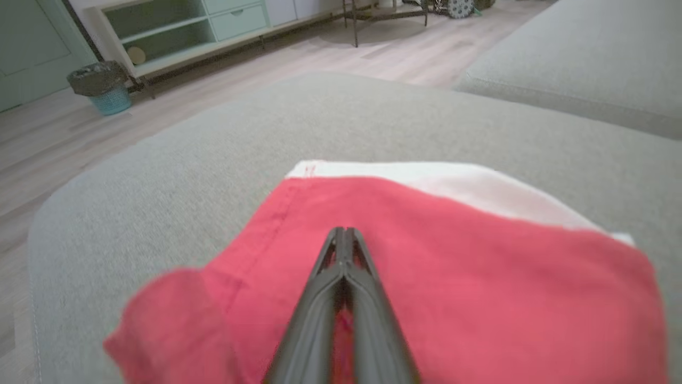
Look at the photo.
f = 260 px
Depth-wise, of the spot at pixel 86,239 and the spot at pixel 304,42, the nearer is the spot at pixel 86,239.
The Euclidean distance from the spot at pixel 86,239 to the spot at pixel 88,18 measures 2.0 m.
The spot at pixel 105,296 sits 0.2 m from the camera.
